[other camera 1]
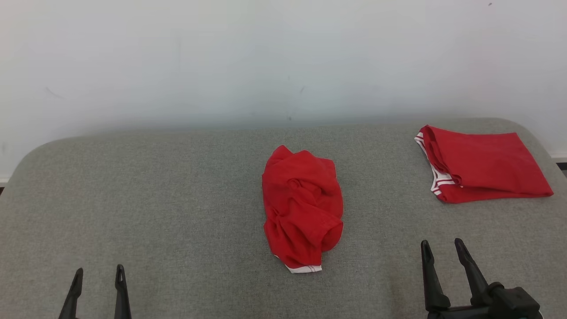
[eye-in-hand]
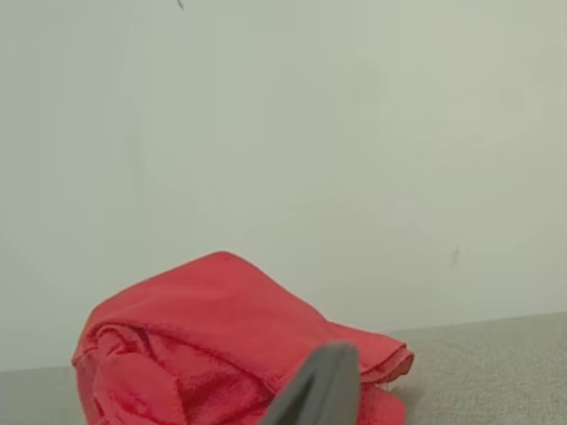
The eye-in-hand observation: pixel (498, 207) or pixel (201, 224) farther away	pixel (201, 224)
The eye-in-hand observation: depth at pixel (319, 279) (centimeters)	70.0
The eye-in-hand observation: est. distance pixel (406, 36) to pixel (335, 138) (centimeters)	10.5
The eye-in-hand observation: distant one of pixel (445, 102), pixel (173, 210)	pixel (173, 210)
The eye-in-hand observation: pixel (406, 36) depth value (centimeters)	61.5
